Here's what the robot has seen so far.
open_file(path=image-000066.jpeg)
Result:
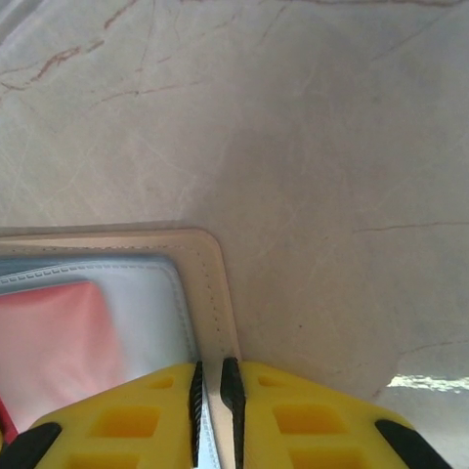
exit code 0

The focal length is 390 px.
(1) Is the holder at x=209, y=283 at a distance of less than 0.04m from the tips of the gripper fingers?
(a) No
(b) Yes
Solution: b
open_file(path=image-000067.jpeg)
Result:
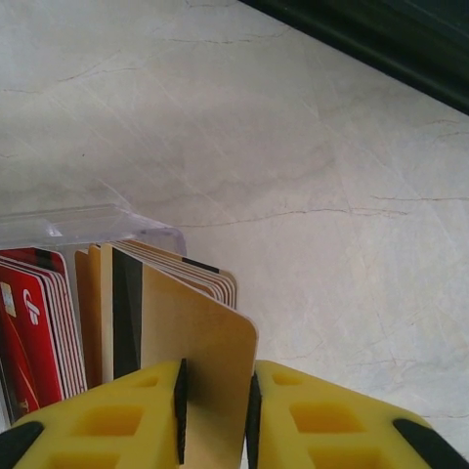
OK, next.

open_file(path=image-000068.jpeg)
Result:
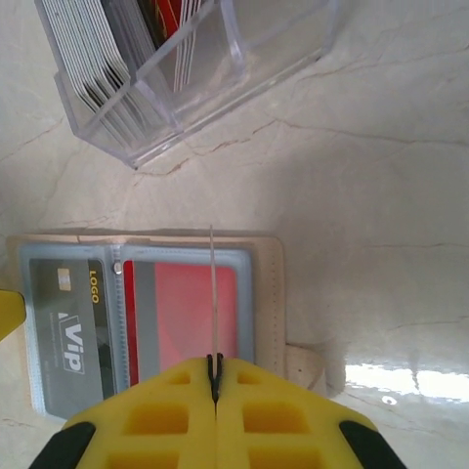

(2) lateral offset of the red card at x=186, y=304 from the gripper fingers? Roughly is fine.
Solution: Left by 0.01m
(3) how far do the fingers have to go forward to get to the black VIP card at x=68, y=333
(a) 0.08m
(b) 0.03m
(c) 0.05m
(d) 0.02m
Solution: a
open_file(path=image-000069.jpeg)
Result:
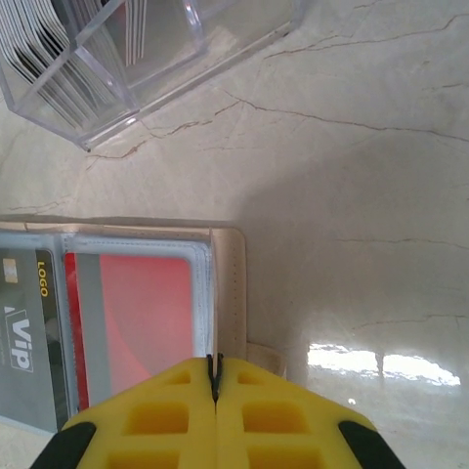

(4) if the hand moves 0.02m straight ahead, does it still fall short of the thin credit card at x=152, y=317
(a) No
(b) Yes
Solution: b
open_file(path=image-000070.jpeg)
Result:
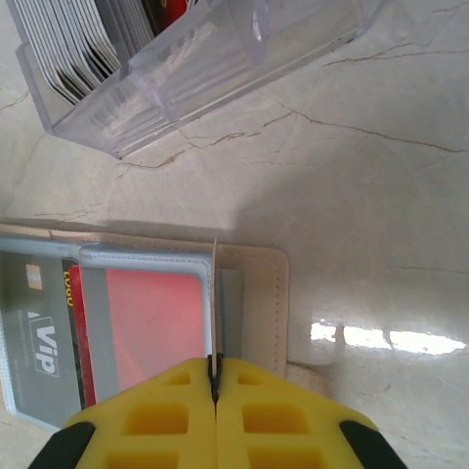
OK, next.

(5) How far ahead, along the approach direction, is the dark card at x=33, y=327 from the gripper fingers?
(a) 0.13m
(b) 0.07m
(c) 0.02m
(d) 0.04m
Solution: b
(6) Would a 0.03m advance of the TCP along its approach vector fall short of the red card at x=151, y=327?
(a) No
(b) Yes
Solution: b
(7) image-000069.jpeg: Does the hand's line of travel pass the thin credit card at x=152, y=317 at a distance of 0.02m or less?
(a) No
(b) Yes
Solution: a
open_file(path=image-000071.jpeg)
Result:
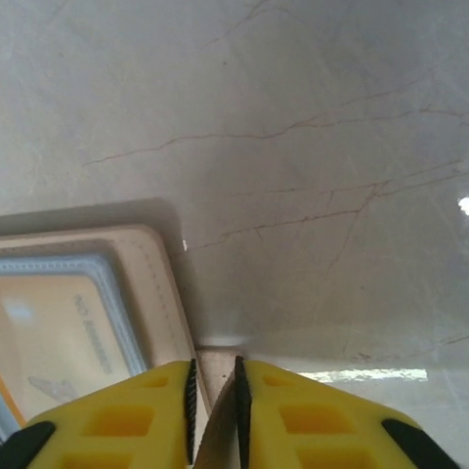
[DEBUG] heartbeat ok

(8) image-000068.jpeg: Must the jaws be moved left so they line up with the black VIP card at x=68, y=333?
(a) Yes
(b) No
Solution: a
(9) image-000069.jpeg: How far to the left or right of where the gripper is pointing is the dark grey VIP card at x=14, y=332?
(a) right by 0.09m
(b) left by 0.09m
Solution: b
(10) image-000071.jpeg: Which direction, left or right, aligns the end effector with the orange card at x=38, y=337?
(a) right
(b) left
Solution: b
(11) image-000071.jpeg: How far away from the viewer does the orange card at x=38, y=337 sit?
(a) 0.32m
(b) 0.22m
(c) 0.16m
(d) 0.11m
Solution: d
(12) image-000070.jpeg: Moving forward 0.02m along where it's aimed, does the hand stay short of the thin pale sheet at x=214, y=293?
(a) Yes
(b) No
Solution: a
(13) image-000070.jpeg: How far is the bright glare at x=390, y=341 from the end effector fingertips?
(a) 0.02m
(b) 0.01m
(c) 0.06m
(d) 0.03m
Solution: c
